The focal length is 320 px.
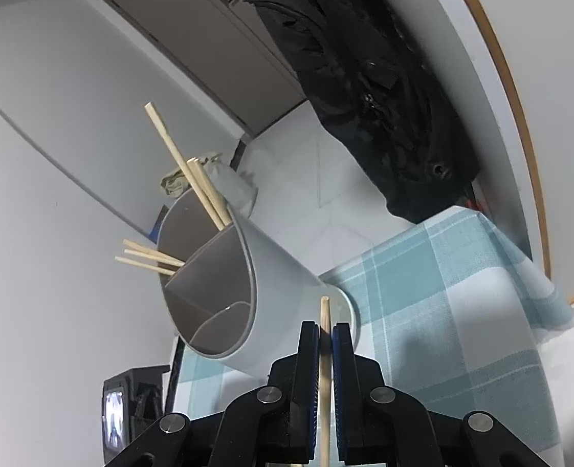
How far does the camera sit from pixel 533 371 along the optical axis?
144mm

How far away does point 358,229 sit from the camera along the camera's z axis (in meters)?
1.018

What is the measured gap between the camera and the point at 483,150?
30.0 centimetres

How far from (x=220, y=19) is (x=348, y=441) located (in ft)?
8.306

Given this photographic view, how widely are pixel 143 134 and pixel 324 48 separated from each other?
69.40 inches

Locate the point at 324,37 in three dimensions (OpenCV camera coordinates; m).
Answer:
(0.030, -0.192, 0.265)

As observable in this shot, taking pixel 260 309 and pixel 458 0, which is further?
pixel 260 309

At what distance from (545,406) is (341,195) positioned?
3.656 ft

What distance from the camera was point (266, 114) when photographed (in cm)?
248.1

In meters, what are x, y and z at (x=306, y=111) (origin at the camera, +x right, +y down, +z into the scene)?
(0.124, -0.874, 2.151)

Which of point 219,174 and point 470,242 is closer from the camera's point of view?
point 470,242

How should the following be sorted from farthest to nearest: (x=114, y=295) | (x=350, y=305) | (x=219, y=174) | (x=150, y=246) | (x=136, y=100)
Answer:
(x=136, y=100)
(x=219, y=174)
(x=150, y=246)
(x=114, y=295)
(x=350, y=305)

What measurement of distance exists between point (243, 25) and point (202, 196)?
7.588 feet

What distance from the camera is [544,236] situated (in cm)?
24.4

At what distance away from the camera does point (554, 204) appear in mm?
212

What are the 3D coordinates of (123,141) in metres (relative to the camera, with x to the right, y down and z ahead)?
(-0.938, -0.523, 1.568)

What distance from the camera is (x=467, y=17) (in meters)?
0.131

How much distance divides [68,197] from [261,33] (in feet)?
5.642

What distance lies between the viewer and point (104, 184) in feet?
4.433

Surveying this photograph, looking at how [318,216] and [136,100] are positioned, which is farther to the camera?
[136,100]

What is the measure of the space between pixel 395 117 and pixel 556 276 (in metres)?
0.289

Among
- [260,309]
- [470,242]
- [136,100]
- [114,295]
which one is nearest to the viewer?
[260,309]

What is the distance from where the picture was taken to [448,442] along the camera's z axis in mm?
58
